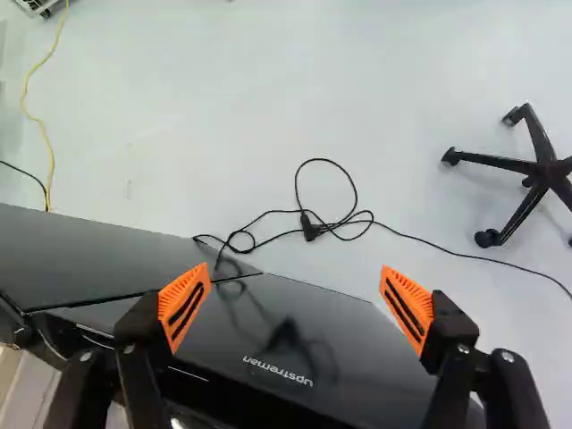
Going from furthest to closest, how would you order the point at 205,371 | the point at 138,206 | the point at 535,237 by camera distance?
the point at 138,206
the point at 535,237
the point at 205,371

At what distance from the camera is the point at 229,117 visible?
116.7cm

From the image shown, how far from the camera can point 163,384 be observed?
170mm

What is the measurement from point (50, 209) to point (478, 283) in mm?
2273

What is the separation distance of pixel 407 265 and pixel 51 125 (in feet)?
7.660

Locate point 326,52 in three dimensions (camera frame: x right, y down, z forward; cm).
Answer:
(17.3, -92.8, 114.3)

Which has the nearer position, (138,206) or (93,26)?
(138,206)

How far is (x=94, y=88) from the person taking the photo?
137.2cm

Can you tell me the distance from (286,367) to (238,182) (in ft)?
3.258

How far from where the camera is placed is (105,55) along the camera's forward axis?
141.4cm

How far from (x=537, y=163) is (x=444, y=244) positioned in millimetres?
429

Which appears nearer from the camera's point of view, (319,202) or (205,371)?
(205,371)

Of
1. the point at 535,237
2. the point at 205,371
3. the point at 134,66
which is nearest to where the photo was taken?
the point at 205,371

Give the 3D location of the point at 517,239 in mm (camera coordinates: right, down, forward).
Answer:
(924, 63, 863)

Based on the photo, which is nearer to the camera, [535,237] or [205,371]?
[205,371]

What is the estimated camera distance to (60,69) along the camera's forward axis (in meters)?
1.469

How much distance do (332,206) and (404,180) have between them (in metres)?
0.343

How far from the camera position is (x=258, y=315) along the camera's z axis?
329 mm

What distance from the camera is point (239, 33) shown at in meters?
1.258

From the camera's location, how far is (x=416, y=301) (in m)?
0.131

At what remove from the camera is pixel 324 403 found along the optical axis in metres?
0.168

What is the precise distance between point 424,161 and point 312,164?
1.687ft

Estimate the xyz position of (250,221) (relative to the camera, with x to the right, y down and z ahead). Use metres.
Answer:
(-0.215, -0.012, 1.043)
